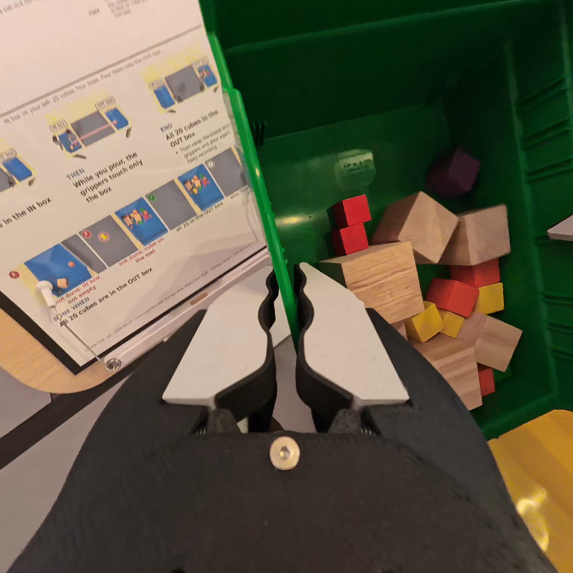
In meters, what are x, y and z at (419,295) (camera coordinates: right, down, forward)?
(0.090, 0.006, 0.163)

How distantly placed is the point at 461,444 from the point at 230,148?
0.273 meters

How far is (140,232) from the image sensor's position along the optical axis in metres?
0.230

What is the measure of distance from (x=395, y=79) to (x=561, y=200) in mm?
138

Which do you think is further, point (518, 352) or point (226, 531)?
point (518, 352)

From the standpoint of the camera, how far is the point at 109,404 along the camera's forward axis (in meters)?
0.062

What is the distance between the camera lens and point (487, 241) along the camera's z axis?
0.186 metres

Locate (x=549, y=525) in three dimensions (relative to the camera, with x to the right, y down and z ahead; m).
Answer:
(0.287, 0.262, 0.262)

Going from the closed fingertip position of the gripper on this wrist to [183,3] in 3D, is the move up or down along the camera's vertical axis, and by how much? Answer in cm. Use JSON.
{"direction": "up", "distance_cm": 23.6}

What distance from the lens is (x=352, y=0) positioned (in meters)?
0.107

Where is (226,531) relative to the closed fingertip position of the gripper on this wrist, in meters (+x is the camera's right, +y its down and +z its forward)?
(-0.010, 0.050, -0.103)

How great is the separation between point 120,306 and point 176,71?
0.729 feet

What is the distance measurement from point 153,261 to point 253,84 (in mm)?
176

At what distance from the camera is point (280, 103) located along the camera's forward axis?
0.154 m

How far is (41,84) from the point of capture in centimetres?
19.2

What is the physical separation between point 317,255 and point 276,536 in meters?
0.174

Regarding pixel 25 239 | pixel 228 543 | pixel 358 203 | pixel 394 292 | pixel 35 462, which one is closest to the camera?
pixel 228 543

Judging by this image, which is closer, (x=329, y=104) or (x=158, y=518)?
(x=158, y=518)

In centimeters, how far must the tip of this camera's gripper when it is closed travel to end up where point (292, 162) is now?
9.8

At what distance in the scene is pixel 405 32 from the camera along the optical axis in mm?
131

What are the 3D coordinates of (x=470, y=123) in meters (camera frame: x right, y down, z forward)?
(0.149, -0.132, 0.194)

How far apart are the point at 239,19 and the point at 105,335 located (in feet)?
0.852

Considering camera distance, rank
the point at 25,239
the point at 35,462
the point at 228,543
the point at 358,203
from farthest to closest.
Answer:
the point at 35,462, the point at 25,239, the point at 358,203, the point at 228,543

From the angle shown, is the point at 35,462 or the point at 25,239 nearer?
the point at 25,239

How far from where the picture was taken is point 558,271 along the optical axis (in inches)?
6.80

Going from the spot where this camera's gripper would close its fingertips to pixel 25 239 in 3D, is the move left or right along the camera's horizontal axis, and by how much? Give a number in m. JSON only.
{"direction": "left", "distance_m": 0.221}

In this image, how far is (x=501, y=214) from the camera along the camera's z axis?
0.613 feet
